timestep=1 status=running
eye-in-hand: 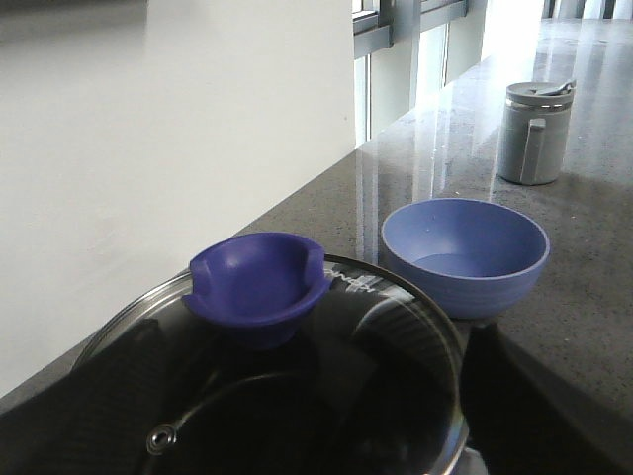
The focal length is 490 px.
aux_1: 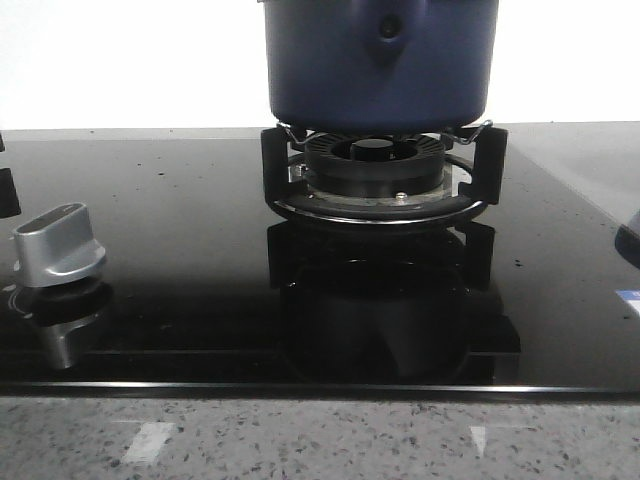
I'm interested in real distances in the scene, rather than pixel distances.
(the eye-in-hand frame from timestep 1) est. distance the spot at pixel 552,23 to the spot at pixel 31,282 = 2.065 m
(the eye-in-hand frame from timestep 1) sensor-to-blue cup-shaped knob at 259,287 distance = 0.202 m
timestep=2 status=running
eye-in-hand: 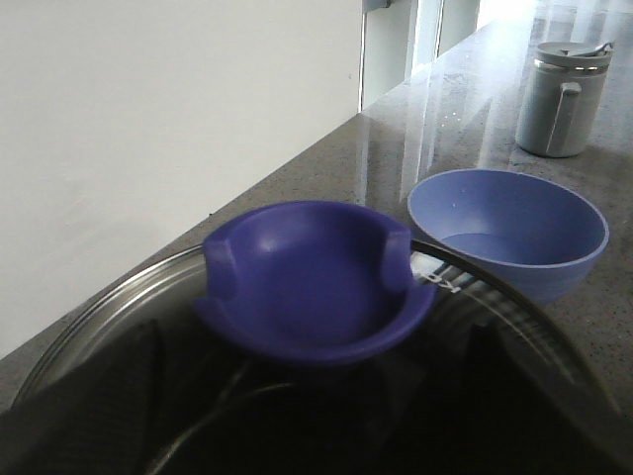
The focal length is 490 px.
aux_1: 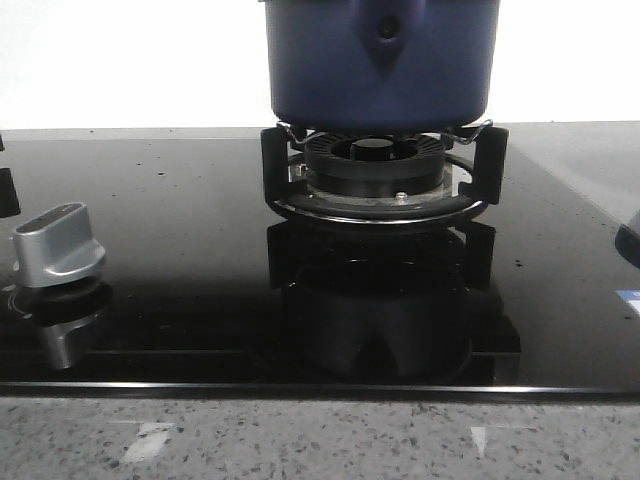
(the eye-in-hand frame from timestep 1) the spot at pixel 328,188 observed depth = 0.698 m
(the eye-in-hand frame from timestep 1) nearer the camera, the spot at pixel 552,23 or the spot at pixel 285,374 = The spot at pixel 285,374
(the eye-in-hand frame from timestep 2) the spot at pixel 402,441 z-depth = 0.172 m
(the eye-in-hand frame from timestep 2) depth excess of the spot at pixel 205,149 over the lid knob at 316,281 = 0.338 m
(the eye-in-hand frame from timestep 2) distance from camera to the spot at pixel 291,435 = 0.194 m
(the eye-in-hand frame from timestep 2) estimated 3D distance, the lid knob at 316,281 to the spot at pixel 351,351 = 0.034 m
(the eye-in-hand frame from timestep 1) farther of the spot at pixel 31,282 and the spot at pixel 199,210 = The spot at pixel 199,210
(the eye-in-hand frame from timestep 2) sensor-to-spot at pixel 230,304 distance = 0.118 m
